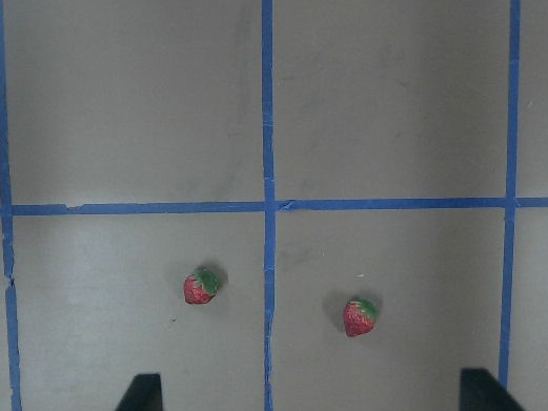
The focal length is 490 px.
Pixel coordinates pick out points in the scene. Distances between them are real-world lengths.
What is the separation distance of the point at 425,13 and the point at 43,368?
49.4 cm

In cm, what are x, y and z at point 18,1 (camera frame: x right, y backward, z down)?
(-23.1, -43.7, -18.4)

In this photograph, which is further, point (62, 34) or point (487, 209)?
point (487, 209)

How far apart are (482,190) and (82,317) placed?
1.326ft

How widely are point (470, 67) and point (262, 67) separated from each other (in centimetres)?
20.0

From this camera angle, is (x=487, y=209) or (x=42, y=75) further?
(x=487, y=209)

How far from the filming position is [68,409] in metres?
0.464

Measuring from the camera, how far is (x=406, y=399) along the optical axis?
1.607ft

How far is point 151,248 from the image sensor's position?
46.2 centimetres

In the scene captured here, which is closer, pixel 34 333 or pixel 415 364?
pixel 34 333

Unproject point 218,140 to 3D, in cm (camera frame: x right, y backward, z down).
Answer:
(-5.2, -45.8, -6.1)

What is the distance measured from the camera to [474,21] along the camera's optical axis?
1.530 feet

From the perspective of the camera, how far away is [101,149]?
0.452m

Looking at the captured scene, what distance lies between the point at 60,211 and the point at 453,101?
38.7 centimetres

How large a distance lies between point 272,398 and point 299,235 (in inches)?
6.44

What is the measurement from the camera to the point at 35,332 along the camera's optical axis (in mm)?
458

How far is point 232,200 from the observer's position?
0.463 metres

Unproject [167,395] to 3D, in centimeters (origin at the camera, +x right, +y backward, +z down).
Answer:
(-10.3, -47.2, 18.5)

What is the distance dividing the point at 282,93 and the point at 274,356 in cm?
25.5

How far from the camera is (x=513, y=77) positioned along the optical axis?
1.551 ft

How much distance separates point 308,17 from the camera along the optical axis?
0.456 meters
